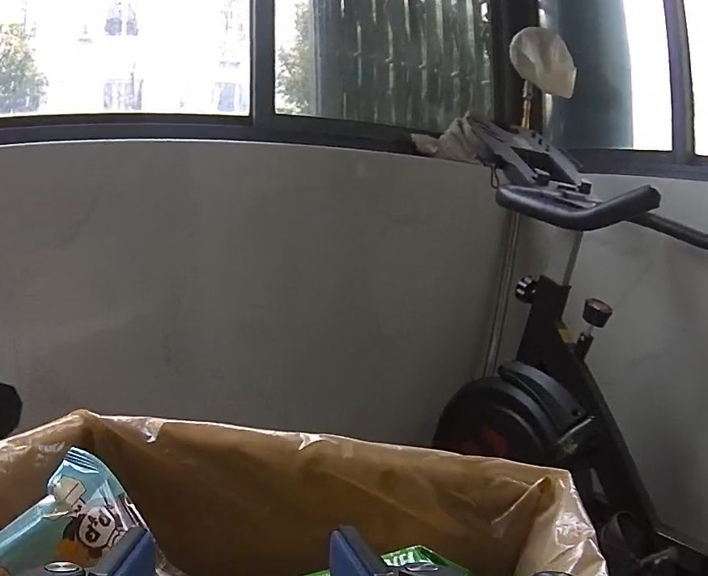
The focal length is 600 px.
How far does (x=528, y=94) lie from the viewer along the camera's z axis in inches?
66.62

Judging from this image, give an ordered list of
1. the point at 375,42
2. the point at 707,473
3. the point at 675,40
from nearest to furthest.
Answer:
the point at 707,473, the point at 675,40, the point at 375,42

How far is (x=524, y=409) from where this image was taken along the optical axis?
1.20 metres

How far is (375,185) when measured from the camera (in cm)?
142.0

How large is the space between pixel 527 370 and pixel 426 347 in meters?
0.39

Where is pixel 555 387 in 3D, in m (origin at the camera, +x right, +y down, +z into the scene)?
(0.405, 0.182, 1.156)

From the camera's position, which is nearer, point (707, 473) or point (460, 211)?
point (707, 473)

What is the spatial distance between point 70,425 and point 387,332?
1177mm

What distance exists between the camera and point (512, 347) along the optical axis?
166.0 centimetres

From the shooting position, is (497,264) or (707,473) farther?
(497,264)

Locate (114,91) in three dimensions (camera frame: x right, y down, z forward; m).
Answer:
(-0.516, -0.465, 1.257)

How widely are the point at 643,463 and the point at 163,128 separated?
4.393ft

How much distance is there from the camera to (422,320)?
5.084ft

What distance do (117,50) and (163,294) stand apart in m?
0.59

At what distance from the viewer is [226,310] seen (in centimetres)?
124.7

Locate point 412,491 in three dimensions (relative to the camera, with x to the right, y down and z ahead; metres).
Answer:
(0.033, 0.106, 0.311)

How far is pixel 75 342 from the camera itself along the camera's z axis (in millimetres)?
1078

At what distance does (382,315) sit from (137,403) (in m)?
0.62

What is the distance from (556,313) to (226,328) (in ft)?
2.23

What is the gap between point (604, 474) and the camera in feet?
3.40

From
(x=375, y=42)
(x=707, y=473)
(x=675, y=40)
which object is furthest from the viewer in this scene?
(x=375, y=42)

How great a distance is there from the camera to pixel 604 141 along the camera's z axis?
5.322 ft

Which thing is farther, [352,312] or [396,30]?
[396,30]
